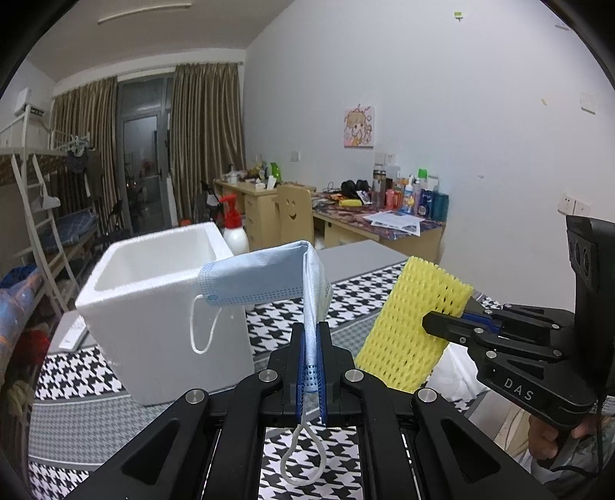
Where in the image can you see the face mask?
Answer:
265,277
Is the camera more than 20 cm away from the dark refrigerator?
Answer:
dark refrigerator not found
